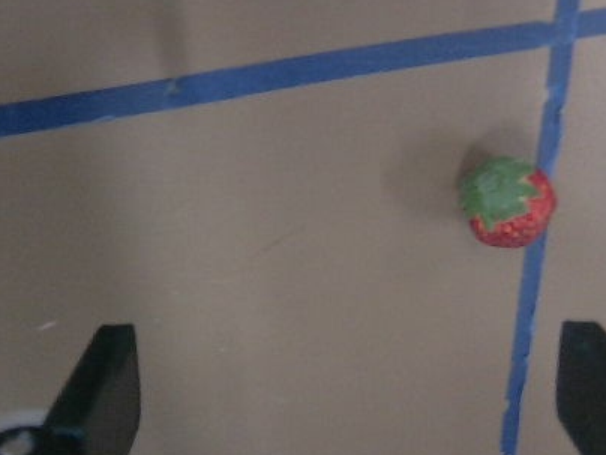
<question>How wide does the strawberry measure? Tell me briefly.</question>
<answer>About 3.0 centimetres.</answer>
